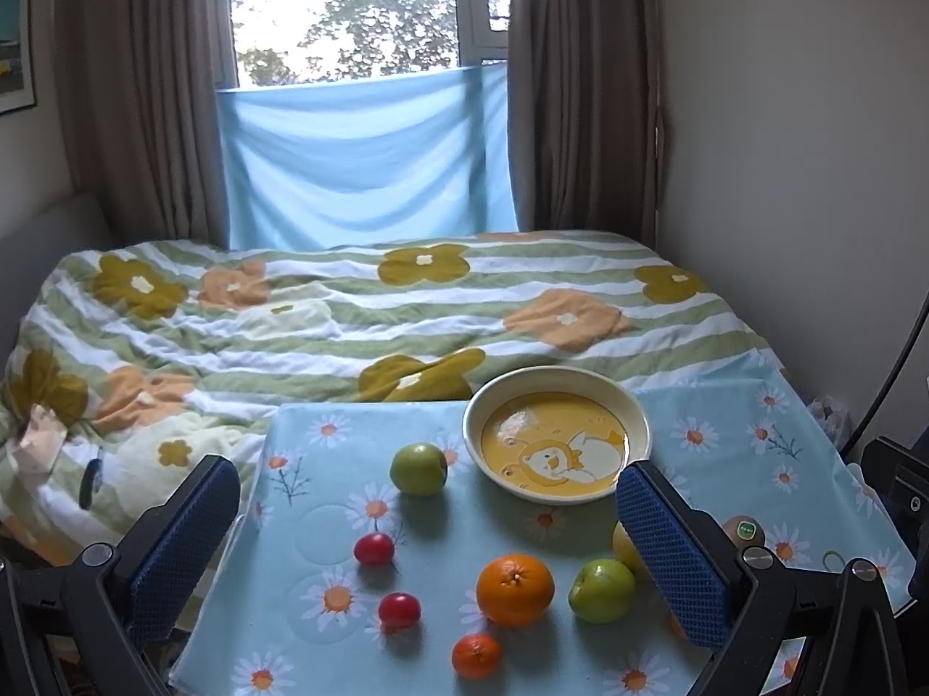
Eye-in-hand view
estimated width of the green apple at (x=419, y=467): 5.4 cm.
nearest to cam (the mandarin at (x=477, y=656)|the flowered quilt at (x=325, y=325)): The mandarin.
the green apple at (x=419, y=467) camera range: 39.8 cm.
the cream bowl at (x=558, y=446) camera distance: 45.3 cm.
